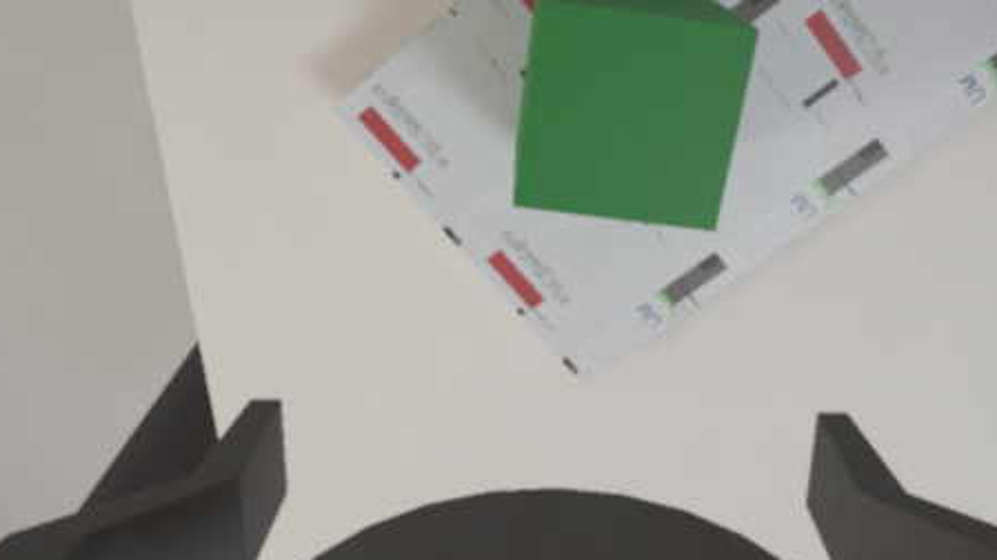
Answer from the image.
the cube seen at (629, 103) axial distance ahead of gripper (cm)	10
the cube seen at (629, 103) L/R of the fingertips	right
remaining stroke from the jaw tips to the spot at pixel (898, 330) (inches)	7
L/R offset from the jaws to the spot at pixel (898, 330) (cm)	right 14
